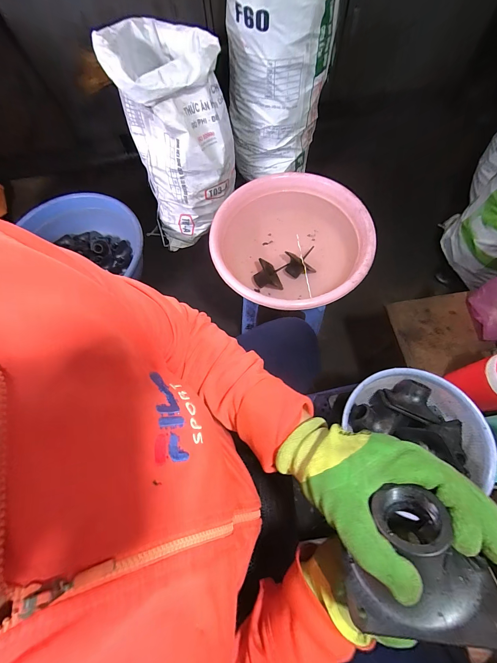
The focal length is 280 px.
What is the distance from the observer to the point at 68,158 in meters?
1.617

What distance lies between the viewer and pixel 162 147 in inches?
42.05

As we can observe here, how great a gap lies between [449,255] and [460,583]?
1.440 meters

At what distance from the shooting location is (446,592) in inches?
6.98

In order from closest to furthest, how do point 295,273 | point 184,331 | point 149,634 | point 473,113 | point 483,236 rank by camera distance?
point 149,634 < point 184,331 < point 295,273 < point 483,236 < point 473,113

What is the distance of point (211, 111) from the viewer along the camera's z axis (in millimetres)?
998

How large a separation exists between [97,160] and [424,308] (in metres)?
1.786

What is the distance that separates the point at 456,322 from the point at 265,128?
1.072m

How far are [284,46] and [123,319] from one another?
126.0 cm

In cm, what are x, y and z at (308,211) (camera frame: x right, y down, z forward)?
(18.3, -36.6, 85.6)

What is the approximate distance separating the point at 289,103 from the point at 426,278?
1.024 meters

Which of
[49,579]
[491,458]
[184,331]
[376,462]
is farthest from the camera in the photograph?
[491,458]

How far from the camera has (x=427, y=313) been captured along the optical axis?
79.9cm

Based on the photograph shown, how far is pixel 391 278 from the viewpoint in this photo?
61.04 inches

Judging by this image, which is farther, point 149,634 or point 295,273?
point 295,273

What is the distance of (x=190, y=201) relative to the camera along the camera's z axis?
1.210 m

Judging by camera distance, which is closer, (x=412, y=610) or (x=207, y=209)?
(x=412, y=610)

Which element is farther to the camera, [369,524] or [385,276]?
[385,276]

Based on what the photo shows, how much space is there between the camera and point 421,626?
0.170 meters

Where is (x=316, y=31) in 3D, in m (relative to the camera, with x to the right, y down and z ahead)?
(0.234, -1.035, 0.965)

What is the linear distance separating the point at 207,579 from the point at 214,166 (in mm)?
1241

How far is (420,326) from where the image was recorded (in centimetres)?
77.7

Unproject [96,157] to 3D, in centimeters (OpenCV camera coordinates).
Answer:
(-84.7, -97.3, 156.4)
